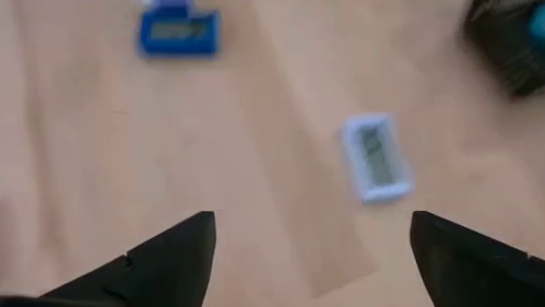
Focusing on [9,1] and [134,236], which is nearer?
[134,236]

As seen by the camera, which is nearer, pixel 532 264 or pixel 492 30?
pixel 532 264

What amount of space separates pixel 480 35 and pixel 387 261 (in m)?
0.216

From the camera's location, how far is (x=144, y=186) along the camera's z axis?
24.8 cm

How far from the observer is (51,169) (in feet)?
0.816

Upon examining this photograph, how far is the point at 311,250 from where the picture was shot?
9.26 inches

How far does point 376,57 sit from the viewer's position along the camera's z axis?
1.011ft

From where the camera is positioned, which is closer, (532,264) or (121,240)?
(532,264)

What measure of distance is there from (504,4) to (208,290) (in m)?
0.340

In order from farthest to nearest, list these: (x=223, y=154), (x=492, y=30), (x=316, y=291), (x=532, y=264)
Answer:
(x=492, y=30) > (x=223, y=154) > (x=316, y=291) > (x=532, y=264)

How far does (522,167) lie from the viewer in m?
0.271

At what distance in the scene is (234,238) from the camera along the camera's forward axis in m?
0.236

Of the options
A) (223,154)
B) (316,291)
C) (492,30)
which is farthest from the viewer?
(492,30)

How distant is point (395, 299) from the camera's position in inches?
8.84

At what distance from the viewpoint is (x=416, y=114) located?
286 millimetres

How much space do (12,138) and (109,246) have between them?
0.371 feet

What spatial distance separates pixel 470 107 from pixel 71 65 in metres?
0.329

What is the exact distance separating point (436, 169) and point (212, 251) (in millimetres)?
217

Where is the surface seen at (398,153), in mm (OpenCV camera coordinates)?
(91, 0, 255)

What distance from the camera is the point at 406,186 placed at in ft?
0.796

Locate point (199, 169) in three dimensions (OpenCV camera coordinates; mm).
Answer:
(-53, 12, 255)

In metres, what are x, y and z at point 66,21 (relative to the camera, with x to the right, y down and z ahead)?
(-0.176, -0.113, 0.305)

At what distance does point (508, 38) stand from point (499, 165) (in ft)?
0.329
